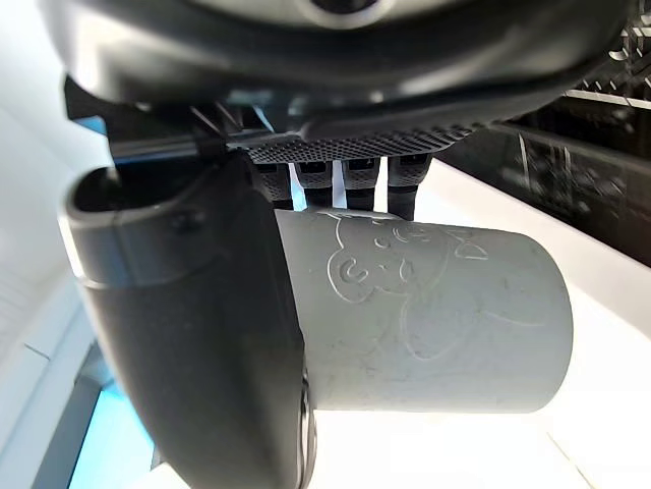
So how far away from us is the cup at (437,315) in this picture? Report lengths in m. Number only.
0.089

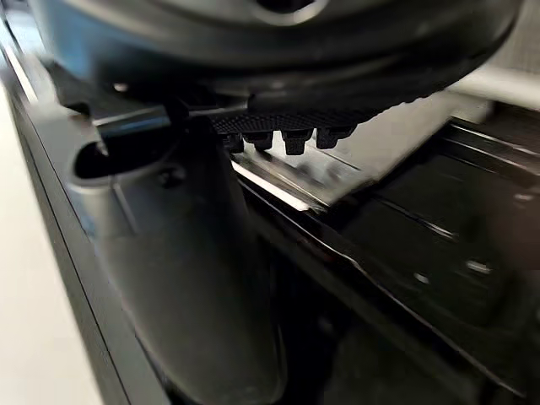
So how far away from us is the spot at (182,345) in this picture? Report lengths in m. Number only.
0.062

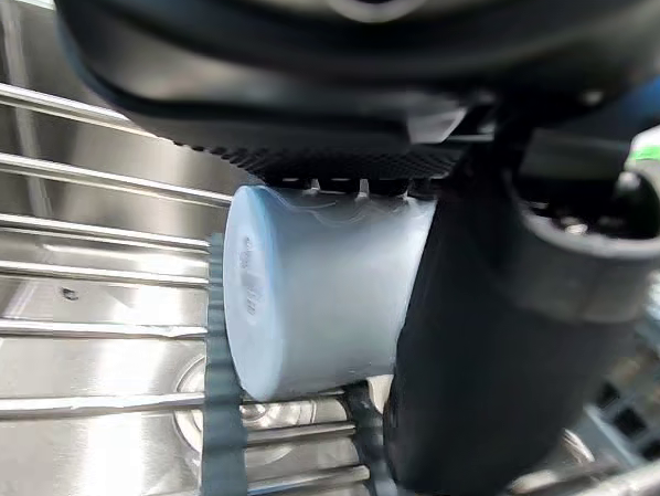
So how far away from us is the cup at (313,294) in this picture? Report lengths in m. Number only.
0.076

